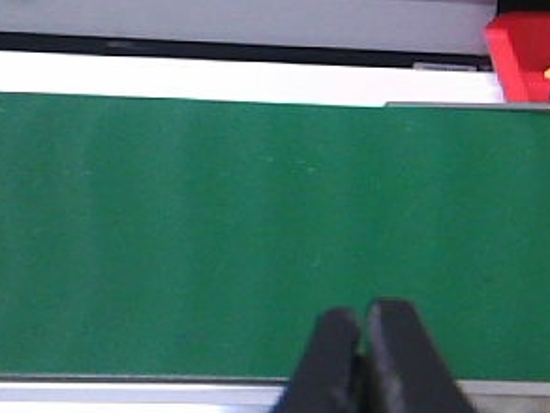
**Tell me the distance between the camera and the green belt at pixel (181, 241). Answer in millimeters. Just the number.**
302

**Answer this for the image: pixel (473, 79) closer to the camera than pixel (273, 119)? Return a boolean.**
false

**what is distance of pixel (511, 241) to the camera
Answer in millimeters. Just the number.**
301

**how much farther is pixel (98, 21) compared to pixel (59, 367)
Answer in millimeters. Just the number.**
301

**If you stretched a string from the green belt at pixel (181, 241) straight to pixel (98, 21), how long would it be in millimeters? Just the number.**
294

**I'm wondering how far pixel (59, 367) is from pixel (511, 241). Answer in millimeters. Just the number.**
145

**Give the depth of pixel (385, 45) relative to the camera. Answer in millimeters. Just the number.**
553

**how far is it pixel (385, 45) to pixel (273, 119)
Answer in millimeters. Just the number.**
211

